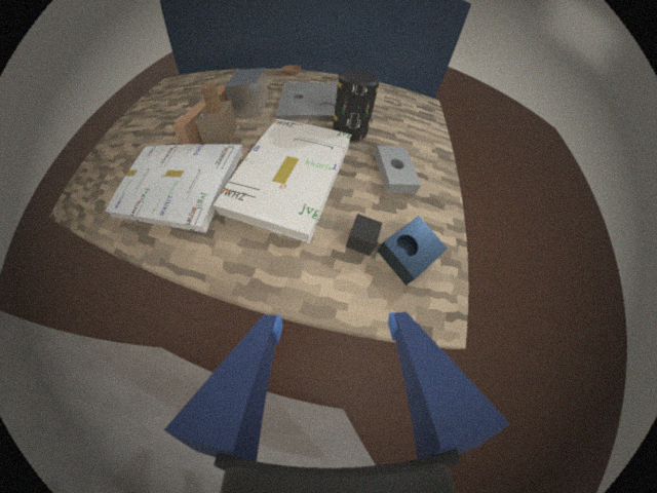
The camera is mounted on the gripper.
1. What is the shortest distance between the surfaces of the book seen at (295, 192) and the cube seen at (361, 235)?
Approx. 4.5 centimetres.
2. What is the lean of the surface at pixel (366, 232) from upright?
Approx. 90°.
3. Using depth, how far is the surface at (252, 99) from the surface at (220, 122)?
Approx. 10.1 centimetres.
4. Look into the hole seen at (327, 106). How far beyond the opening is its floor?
Approx. 0.4 centimetres.
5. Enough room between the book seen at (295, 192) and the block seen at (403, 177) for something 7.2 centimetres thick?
No.
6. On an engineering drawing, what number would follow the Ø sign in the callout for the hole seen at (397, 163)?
Approx. 2.4 centimetres.
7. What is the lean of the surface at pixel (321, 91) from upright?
Approx. 90°.
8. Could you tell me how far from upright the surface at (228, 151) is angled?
Approx. 90°.
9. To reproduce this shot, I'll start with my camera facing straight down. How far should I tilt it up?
Approx. 25°.
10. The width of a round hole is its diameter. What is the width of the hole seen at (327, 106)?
Approx. 3.4 centimetres.
